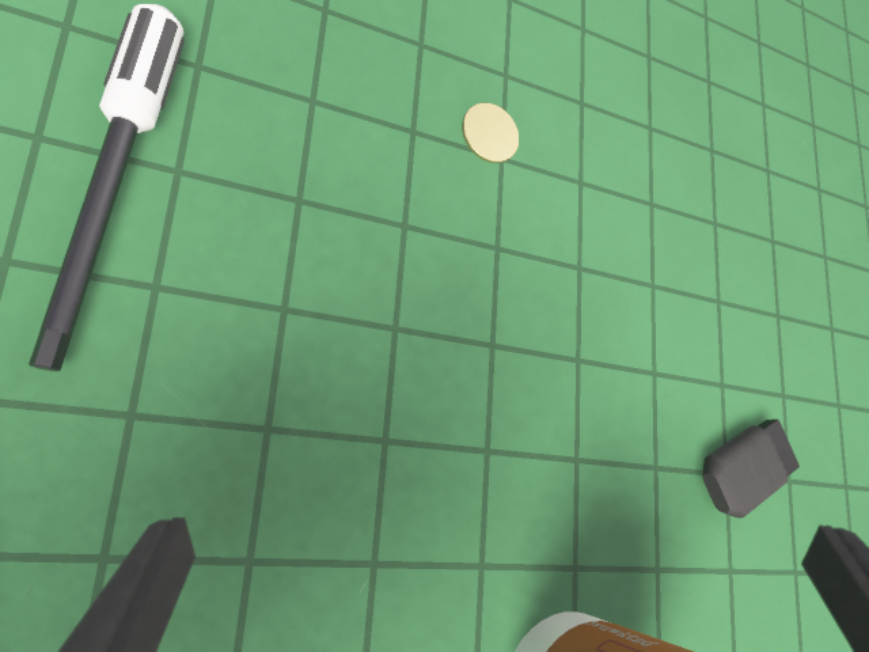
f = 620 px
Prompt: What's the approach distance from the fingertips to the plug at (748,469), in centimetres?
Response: 12.6

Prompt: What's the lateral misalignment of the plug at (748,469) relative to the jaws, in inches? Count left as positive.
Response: -4.7

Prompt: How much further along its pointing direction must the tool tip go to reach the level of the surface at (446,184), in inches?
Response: 6.6

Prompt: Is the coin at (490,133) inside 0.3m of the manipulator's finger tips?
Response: yes

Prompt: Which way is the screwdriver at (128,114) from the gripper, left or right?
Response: left

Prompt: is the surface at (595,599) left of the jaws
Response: no

